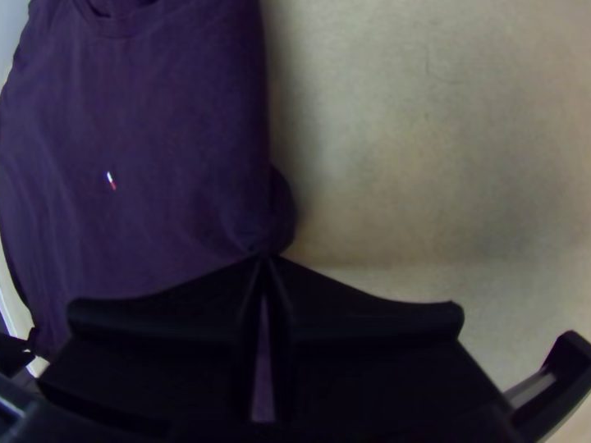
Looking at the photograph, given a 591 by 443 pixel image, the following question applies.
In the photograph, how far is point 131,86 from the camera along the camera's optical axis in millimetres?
122

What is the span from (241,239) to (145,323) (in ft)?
0.263

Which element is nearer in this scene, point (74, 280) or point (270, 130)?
point (270, 130)

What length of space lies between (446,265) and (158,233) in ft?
0.450

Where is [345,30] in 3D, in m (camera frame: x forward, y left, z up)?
(0.091, -0.022, 0.074)

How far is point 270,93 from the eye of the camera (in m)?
0.103

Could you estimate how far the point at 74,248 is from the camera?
17.6cm

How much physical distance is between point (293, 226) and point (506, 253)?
88mm

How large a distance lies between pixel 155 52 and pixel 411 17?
122 mm

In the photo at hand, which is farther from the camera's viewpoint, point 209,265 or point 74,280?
point 74,280

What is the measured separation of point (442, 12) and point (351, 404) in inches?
4.88

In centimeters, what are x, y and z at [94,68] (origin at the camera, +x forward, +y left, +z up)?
(13.2, 13.3, 9.9)

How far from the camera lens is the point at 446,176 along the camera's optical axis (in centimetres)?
9.1

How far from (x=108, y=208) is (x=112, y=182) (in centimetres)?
1.9

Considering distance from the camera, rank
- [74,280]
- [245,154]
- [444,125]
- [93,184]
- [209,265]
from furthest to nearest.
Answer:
[74,280], [93,184], [209,265], [245,154], [444,125]

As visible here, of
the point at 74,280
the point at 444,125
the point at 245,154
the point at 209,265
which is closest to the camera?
the point at 444,125

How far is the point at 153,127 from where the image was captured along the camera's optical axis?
0.401 feet

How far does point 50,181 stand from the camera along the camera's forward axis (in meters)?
0.174

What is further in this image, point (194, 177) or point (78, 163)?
point (78, 163)

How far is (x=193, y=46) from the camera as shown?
4.05 inches

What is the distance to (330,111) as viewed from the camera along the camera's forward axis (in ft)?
0.329

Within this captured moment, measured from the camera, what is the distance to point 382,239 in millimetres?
103

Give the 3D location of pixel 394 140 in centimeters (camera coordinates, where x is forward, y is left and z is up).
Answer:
(9.5, -3.6, 2.8)
